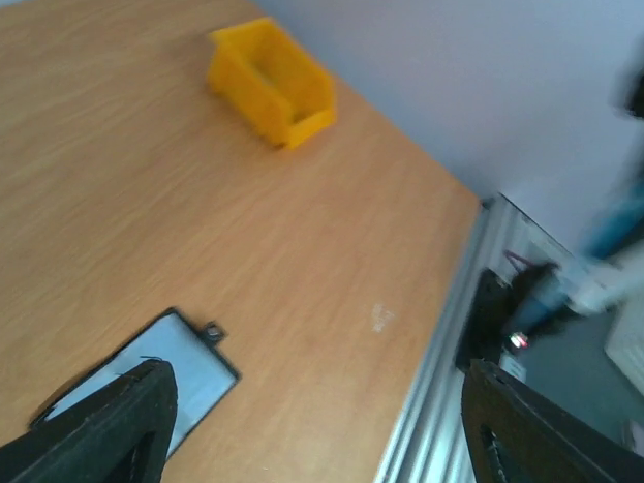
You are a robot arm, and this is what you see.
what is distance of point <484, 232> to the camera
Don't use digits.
seventy-three centimetres
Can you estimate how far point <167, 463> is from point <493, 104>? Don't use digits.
seventy-one centimetres
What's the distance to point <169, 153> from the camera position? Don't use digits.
fifty-one centimetres
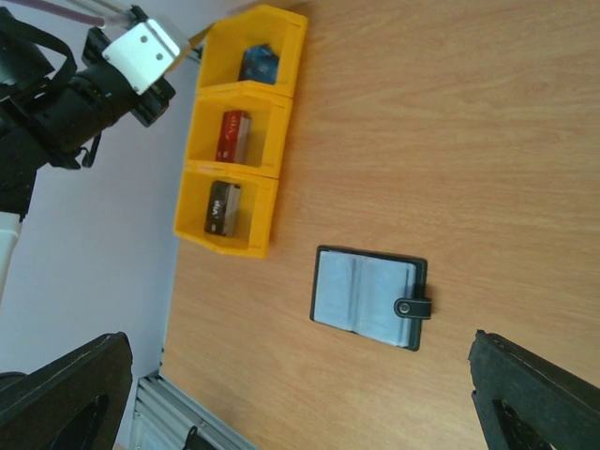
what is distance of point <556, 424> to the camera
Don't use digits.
six centimetres
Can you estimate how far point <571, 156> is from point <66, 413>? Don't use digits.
forty-one centimetres
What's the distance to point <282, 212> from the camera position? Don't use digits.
fifty-seven centimetres
